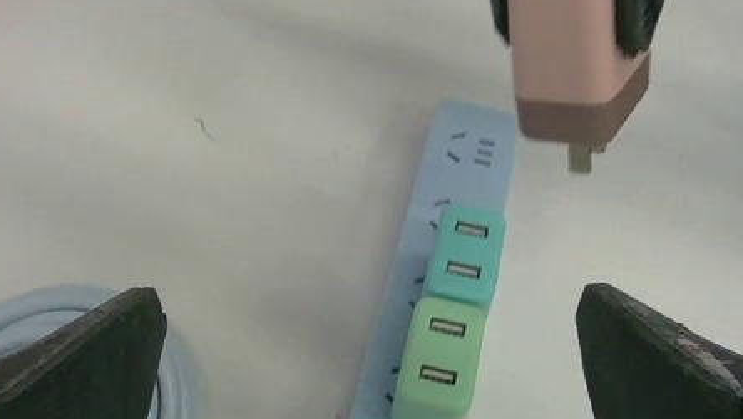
Prompt: If you covered the left half of this photo with your hand, would most of the plug at (x=576, y=31) still be visible?
Response: yes

Prompt: If the image is read out row by row starting from the top, is the socket at (x=472, y=155) reached before the plug at (x=576, y=31)?
Response: no

Prompt: If the robot was trying to centre the plug at (x=576, y=31), did its aim overshoot to the left?
Response: yes

Prompt: Turn the image a quarter turn anticlockwise: which of the plug at (x=576, y=31) or the socket at (x=472, y=155) is then nearer the right-hand edge?
Response: the socket

